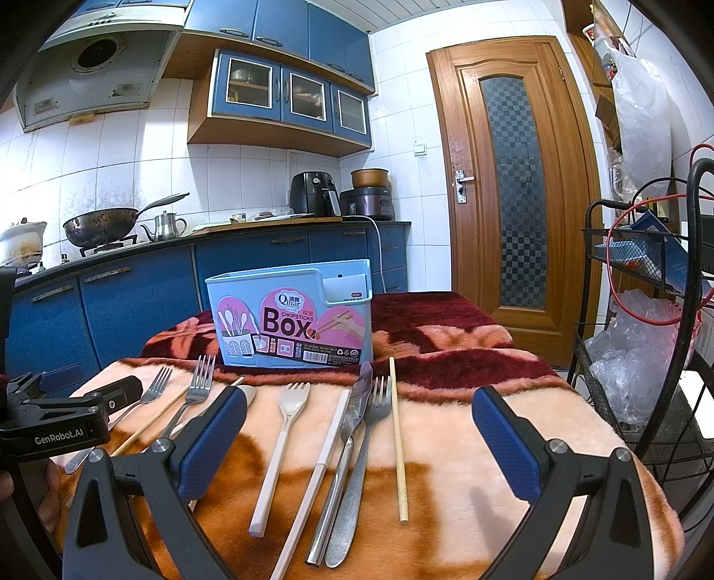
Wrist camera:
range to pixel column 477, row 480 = 126 millimetres
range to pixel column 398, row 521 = 108 millimetres
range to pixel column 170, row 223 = 947 millimetres
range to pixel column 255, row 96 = 911 millimetres
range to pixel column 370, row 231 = 1341 millimetres
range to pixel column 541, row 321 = 1203 millimetres
